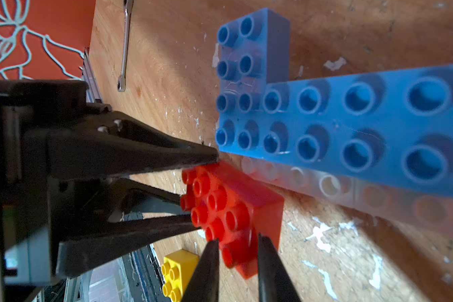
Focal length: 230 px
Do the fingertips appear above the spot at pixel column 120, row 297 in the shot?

Yes.

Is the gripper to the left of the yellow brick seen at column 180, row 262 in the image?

No.

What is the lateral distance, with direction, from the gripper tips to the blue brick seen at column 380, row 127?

About 4.1 cm to the right, I think.

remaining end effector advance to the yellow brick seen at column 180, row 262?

6.5 cm ahead.

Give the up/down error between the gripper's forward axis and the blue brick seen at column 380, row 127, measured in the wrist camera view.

Nudge it 5.7 cm up.

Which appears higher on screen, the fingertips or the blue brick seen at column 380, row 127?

In the 2D image, the blue brick seen at column 380, row 127 appears higher than the fingertips.

